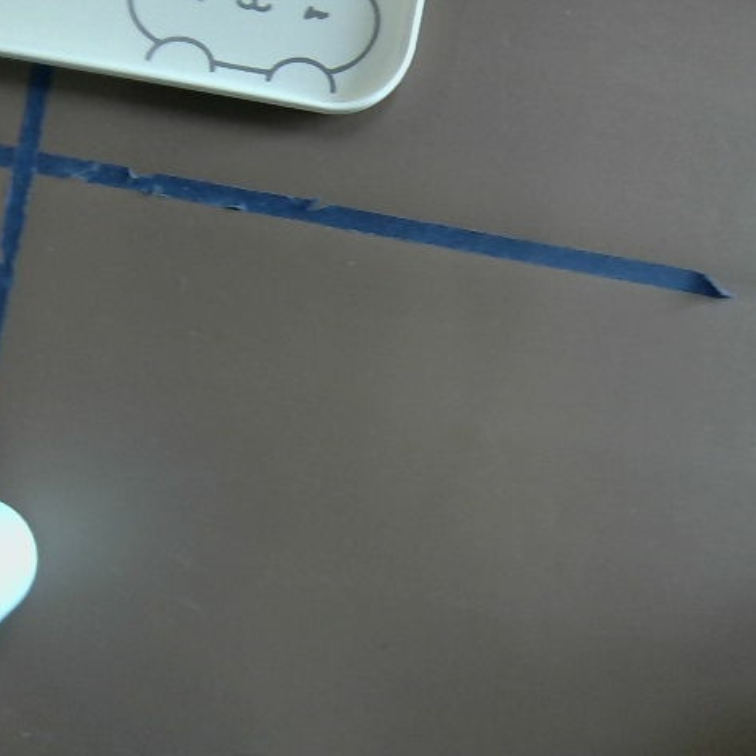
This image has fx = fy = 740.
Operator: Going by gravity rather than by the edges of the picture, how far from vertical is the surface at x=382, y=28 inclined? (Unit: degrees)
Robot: 84 degrees
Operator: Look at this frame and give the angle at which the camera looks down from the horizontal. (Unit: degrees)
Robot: 86 degrees
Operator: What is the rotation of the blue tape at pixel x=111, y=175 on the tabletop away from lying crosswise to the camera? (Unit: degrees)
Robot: 10 degrees
